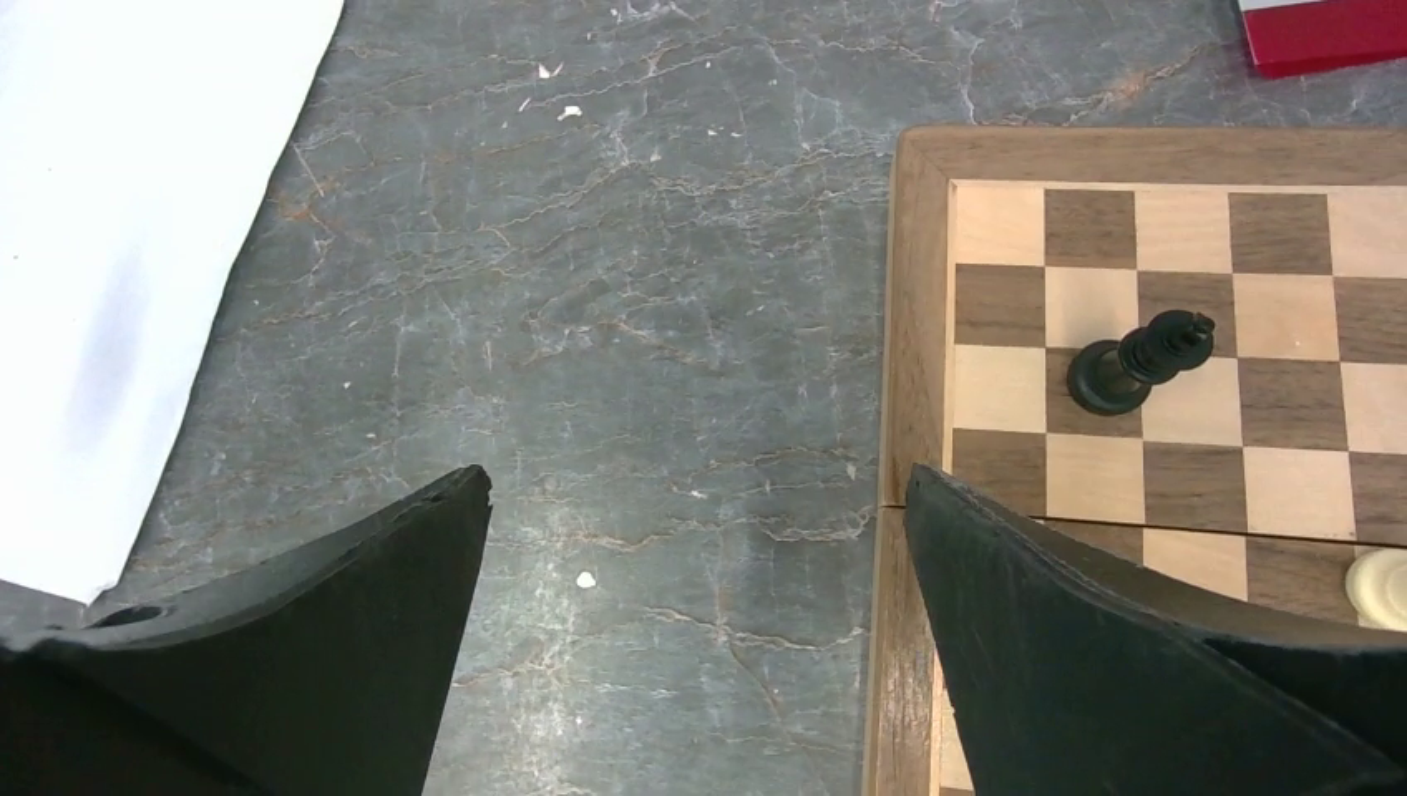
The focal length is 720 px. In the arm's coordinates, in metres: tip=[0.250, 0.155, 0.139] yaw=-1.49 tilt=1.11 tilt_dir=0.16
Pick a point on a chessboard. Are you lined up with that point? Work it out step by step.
Chessboard: at (921, 332)
Going straight down, the gripper lands at: (748, 517)
Gap right in the image ≈ 0.064 m
Gap up in the image ≈ 0.063 m
Image right, in the arm's axes = (cos(yaw), sin(yaw)) = (cos(-1.49), sin(-1.49)) = (0.081, -0.997)
Image up, in the arm's axes = (-sin(yaw), cos(yaw)) = (0.997, 0.081)
Move = gap right × image right + gap up × image up = 0.064 × (0.081, -0.997) + 0.063 × (0.997, 0.081) = (0.068, -0.059) m
Target = tip + move = (0.250, 0.155) + (0.068, -0.059) = (0.318, 0.096) m
Length of the move = √(0.068² + (-0.059)²) = 0.090 m
Lined up (within 0.02 m)? 0.090 ≥ 0.02, so no
